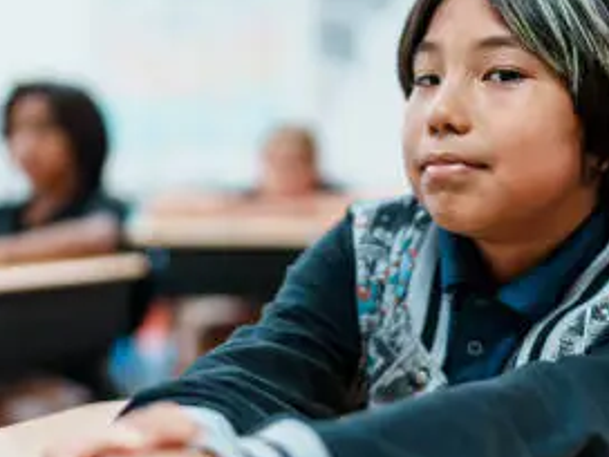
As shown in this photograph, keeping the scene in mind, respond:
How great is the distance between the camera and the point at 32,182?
2935 millimetres

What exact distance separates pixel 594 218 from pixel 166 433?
0.51 m

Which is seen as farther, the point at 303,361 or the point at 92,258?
the point at 92,258

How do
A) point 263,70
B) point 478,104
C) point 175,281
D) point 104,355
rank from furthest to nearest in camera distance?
point 263,70 → point 175,281 → point 104,355 → point 478,104

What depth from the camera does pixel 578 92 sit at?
0.96 m

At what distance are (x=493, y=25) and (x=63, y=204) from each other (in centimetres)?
203

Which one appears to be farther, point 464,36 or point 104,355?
point 104,355

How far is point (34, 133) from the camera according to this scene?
2871 mm

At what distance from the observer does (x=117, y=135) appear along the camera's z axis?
241 inches

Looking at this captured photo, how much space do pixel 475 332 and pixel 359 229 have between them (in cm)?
15

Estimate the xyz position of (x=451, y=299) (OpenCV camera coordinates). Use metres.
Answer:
(0.11, 0.05, 1.06)

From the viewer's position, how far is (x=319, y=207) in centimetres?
376

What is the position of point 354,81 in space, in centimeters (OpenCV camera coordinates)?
(20, -60, 556)

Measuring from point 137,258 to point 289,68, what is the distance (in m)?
3.27

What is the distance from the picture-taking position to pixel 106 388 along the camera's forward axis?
8.38 ft

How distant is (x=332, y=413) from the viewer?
109cm

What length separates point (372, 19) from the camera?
5.51 m

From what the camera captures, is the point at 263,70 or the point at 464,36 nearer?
the point at 464,36

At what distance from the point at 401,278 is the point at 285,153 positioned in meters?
3.28

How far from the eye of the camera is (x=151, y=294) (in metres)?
2.63

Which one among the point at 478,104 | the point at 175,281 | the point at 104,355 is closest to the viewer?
the point at 478,104

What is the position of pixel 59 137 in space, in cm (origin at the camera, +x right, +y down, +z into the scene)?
(-52, -19, 287)

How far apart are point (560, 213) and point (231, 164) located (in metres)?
4.94
